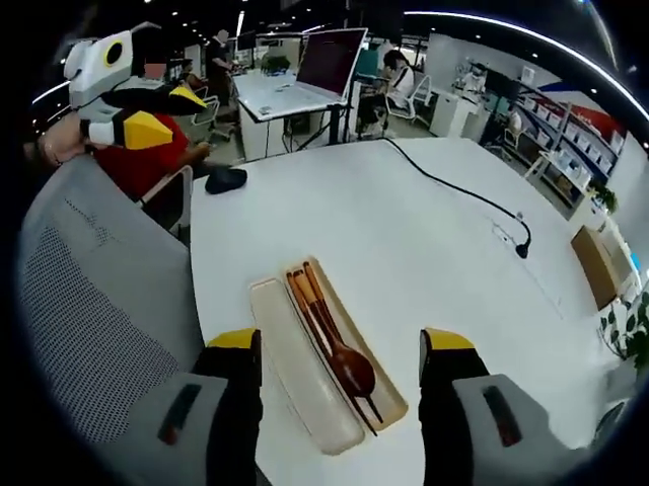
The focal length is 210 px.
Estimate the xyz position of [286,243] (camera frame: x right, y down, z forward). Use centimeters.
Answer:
(-7.6, 0.8, 33.6)

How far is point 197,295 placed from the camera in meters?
0.261

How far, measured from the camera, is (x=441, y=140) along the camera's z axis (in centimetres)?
76.1

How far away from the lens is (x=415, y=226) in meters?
0.383

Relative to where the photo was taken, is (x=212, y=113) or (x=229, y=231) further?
(x=212, y=113)

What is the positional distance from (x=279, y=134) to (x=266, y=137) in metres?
0.136

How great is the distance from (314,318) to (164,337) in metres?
0.194

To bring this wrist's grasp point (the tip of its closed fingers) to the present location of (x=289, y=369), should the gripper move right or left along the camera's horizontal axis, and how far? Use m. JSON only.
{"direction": "left", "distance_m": 0.063}

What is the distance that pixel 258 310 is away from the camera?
25.7 centimetres

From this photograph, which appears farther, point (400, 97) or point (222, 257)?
point (400, 97)

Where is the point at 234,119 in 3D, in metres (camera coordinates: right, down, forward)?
(-1.508, -1.802, 2.641)

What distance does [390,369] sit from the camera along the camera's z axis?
0.709ft

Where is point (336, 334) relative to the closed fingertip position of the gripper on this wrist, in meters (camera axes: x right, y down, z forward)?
(-0.009, 0.058, 0.108)

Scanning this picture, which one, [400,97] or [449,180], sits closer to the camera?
[449,180]

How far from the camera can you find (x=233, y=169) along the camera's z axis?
0.429 metres

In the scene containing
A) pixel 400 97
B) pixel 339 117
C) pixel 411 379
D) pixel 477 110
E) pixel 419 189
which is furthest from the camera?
pixel 477 110

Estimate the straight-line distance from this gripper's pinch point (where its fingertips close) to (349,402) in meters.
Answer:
0.139

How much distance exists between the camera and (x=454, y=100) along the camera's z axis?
8.608ft

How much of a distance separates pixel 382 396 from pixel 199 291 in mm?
282

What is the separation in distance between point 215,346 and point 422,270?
1.002 ft

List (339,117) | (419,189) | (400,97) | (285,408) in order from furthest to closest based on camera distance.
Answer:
(400,97)
(339,117)
(419,189)
(285,408)

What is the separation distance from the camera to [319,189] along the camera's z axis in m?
0.436

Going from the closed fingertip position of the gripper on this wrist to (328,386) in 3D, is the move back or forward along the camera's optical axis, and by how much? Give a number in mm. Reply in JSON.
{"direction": "forward", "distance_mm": 72}

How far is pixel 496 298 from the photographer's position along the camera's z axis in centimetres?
28.2

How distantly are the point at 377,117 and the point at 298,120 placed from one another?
3.190 feet

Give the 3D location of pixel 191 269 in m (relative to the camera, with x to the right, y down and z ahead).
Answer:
(-0.237, 0.052, 0.296)

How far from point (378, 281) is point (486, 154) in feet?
2.990
